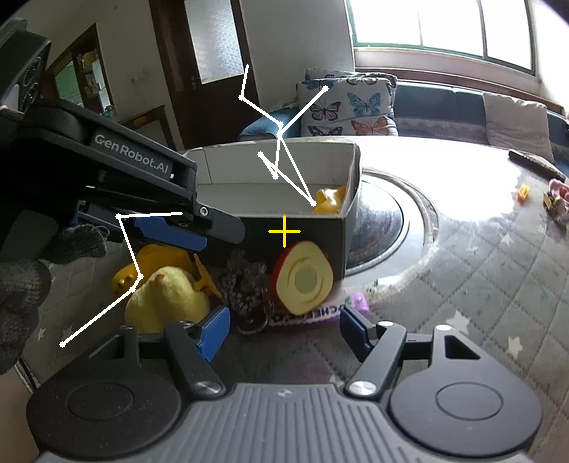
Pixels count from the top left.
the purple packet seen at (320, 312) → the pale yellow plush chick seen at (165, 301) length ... 123 mm.
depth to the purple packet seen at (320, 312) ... 209 mm.
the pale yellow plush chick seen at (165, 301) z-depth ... 189 mm.
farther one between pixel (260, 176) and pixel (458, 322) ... Pixel (260, 176).
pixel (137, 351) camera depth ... 69 mm.
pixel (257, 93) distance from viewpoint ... 1862 mm.
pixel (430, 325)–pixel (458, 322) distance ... 26 mm.
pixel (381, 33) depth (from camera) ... 1801 mm.
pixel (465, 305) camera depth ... 188 mm.
